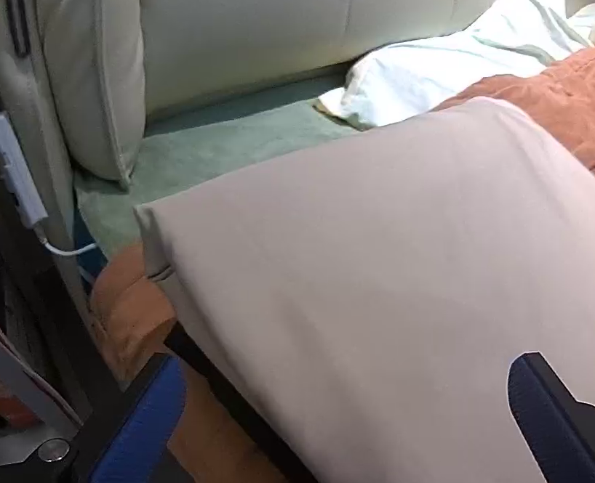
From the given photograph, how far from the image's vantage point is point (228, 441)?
250mm

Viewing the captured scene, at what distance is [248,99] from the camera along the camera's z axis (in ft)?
1.67

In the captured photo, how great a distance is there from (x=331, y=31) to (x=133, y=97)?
0.808 ft

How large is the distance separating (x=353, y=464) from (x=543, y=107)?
53.7cm

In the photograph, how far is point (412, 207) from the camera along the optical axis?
23.9 cm

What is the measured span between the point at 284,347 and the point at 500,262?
0.410ft

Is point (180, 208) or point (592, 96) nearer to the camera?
point (180, 208)

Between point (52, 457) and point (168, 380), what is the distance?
0.119ft

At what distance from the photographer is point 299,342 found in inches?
7.13

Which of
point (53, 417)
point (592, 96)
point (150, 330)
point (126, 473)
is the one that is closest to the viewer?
point (126, 473)

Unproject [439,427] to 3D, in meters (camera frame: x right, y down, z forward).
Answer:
(0.053, 0.072, 0.155)

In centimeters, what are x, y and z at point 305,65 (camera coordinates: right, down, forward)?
(0.7, -20.8, 49.9)

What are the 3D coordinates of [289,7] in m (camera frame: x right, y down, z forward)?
(-0.013, -0.244, 0.423)

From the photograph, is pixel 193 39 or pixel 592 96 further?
pixel 592 96

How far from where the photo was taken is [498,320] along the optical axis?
19.4 centimetres

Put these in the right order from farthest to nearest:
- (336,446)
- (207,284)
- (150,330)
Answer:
1. (150,330)
2. (207,284)
3. (336,446)

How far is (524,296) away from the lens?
20.8 cm

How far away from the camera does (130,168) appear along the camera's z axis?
386 millimetres

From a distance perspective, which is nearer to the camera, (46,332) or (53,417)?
(53,417)

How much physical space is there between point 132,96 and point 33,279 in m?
0.47

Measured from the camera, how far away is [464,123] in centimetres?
32.6

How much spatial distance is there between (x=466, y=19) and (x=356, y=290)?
2.001 ft

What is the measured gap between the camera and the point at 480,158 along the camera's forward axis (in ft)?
0.96
